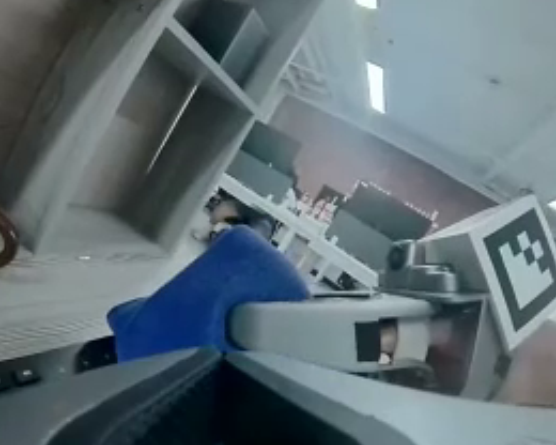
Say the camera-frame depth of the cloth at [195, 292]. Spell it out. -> Seventeen centimetres
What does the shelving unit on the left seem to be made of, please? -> It seems to be made of wood or a wood-like board.
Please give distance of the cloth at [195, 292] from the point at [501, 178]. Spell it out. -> Five hundred fifty-seven centimetres
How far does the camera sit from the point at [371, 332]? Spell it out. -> Fifteen centimetres
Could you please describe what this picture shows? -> A tilted view of an indoor room shows a gripper near a soft blue item, with open shelving on the left, a box bearing a black-and-white square marker on the right, and desks in the background.
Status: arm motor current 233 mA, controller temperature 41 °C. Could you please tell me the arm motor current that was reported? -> 233 mA
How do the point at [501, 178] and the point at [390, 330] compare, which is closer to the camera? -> The point at [390, 330]
